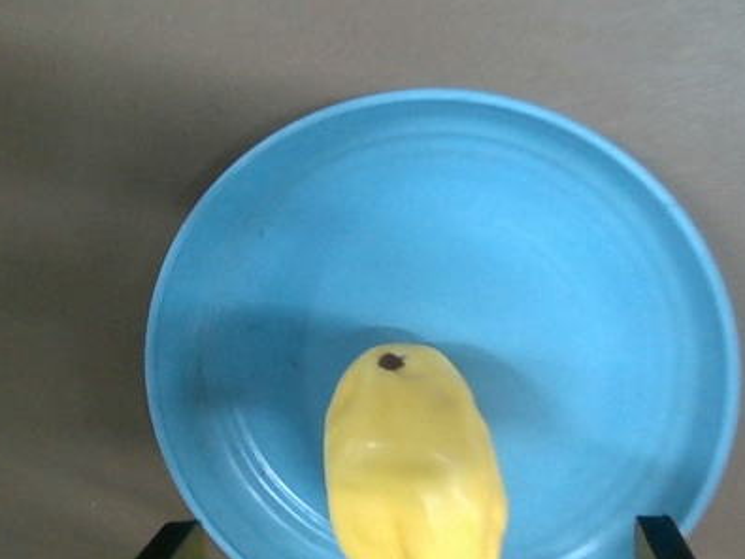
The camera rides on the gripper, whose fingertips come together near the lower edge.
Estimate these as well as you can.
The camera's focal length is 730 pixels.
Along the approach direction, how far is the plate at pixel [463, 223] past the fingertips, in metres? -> 0.090 metres
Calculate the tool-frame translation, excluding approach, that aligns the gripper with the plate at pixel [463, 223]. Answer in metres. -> Right: 0.009 metres, then up: 0.067 metres
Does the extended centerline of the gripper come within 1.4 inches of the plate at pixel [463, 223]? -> No
